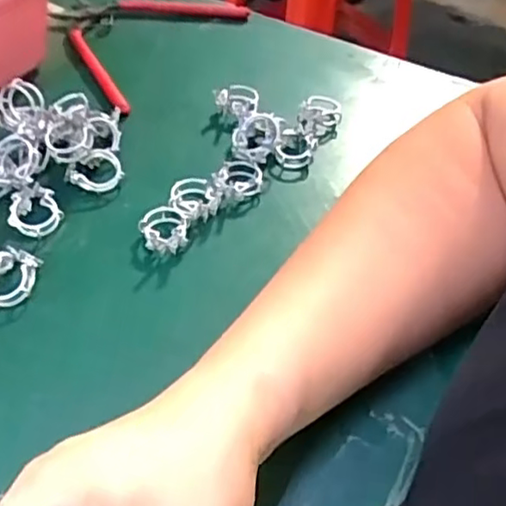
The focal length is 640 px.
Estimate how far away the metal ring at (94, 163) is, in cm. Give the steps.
Opposite edges: (65, 173), (124, 173)
Actual size ≈ 3.5 cm
Size in the image = 124 - 65 = 59 px
Depth = focal length · actual size / size in the image = 640 · 3.5 / 59 = 38.0 cm
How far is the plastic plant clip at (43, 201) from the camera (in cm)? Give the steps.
Opposite edges: (7, 217), (63, 216)
Actual size ≈ 3.1 cm
Size in the image = √((63 - 7)² + (217 - 216)²) = 56 px
Depth = focal length · actual size / size in the image = 640 · 3.1 / 56 = 35.4 cm
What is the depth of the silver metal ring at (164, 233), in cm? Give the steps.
Opposite edges: (138, 226), (190, 226)
Actual size ≈ 2.9 cm
Size in the image = 190 - 138 = 52 px
Depth = focal length · actual size / size in the image = 640 · 2.9 / 52 = 35.7 cm
